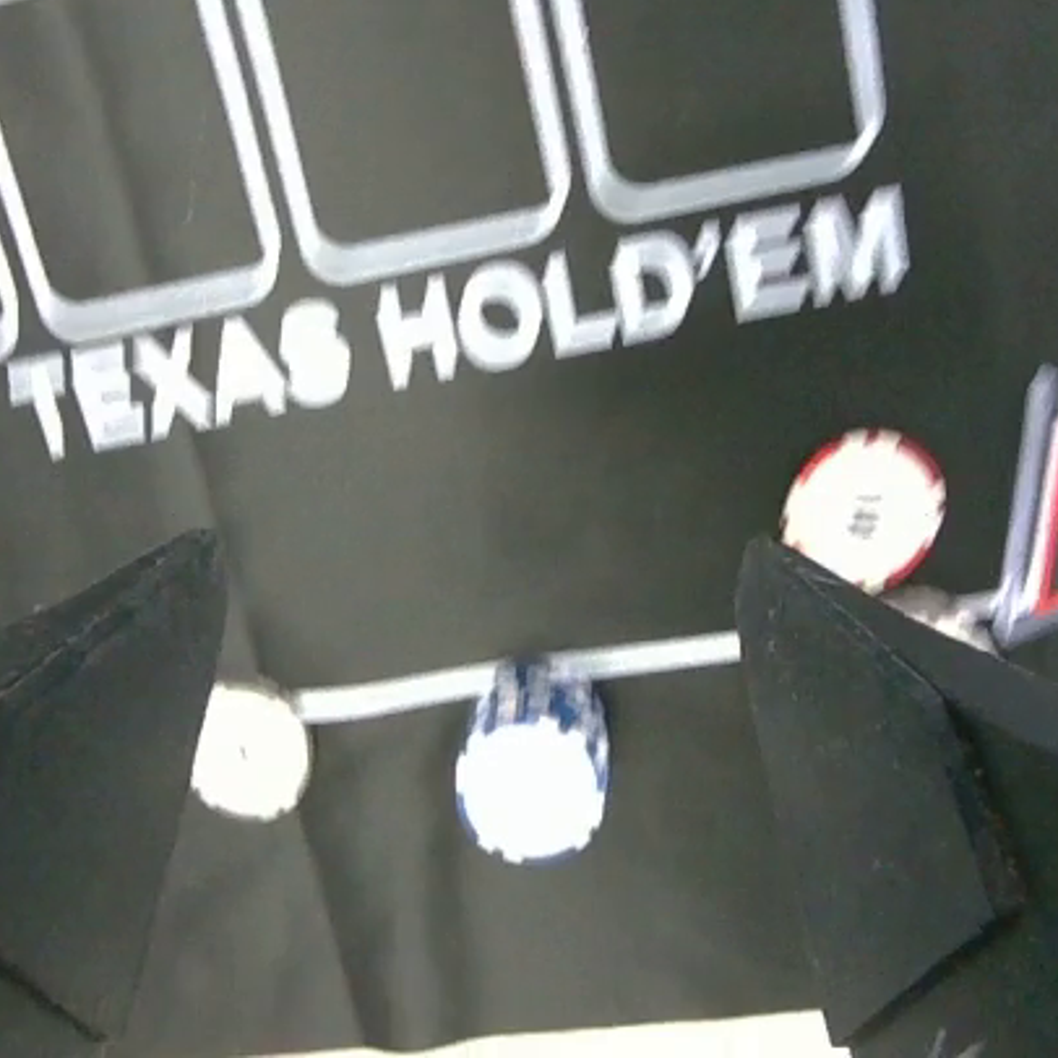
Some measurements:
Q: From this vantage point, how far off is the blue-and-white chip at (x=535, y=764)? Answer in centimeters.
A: 27.8 cm from the camera.
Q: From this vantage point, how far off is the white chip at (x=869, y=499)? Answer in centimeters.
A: 27.0 cm from the camera.
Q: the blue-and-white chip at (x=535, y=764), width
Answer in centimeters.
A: 4.1 cm, roughly.
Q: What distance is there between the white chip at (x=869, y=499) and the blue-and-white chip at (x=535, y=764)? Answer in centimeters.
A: It comes to 11.4 cm.
